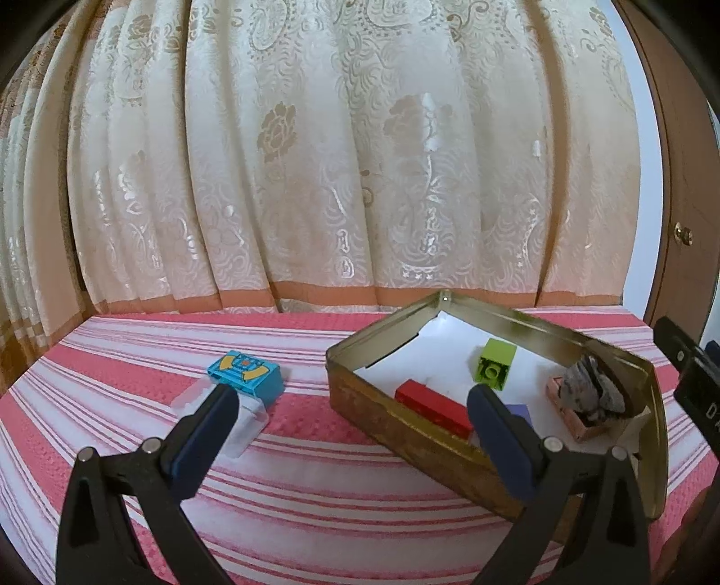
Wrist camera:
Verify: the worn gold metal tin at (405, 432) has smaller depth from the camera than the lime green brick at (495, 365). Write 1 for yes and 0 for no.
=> 1
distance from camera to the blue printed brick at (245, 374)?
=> About 228 millimetres.
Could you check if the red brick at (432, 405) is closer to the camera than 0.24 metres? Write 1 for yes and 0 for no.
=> 1
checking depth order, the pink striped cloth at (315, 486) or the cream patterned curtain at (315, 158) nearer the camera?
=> The pink striped cloth, it seems.
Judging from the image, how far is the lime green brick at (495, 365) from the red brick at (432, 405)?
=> Roughly 93 millimetres in a straight line.
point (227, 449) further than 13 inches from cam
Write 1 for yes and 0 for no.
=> 0
